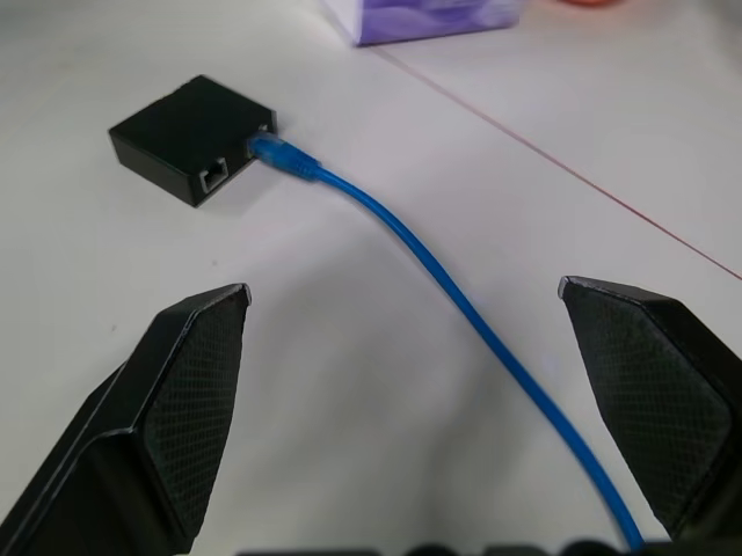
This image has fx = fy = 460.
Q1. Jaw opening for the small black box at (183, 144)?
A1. Around 5.7 cm.

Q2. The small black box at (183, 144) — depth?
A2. Around 18.6 cm.

